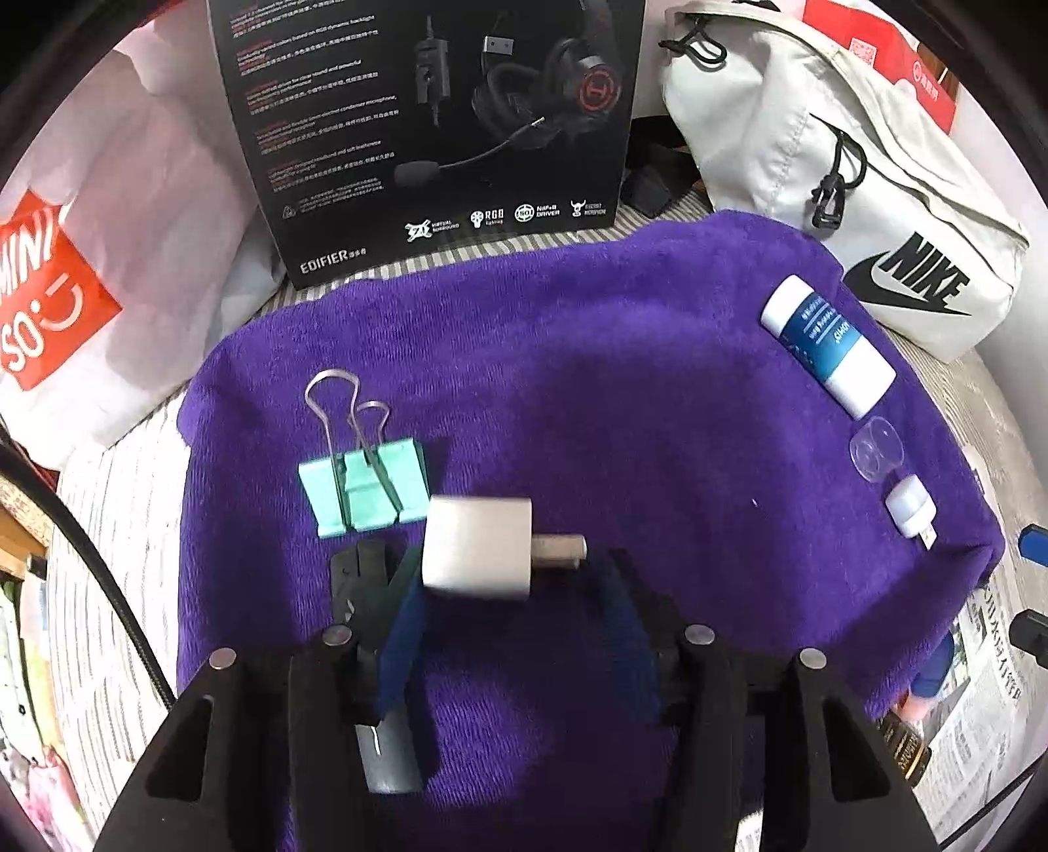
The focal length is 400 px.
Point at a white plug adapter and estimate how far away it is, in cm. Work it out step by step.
Pixel: (477, 549)
Edges: (422, 546), (587, 551)
Apparent size = √((587 - 422)² + (551 - 546)²) = 165 px
Physical size ≈ 4.5 cm
Depth = focal length × physical size / apparent size = 400 × 4.5 / 165 = 10.9 cm
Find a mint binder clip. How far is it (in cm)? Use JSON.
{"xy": [364, 487], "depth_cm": 12.4}
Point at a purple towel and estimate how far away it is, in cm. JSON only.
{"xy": [590, 367], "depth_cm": 16.4}
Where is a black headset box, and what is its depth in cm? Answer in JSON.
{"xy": [426, 132], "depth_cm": 14.8}
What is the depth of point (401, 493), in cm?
12.7
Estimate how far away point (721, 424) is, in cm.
15.2
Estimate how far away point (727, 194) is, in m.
0.208
